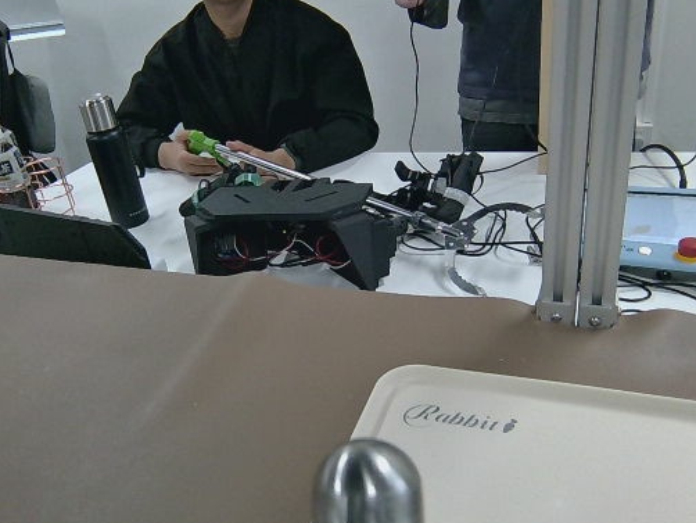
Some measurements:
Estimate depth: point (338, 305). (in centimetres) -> Roughly 68.4 centimetres.
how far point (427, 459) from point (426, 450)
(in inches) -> Somewhere around 0.4 inches.
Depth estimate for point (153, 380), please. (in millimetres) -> The depth is 606 millimetres.
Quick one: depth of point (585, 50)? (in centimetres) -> It's roughly 48.7 centimetres from the lens.
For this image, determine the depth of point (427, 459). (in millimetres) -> Close to 482 millimetres.
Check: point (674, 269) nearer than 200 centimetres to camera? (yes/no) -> yes
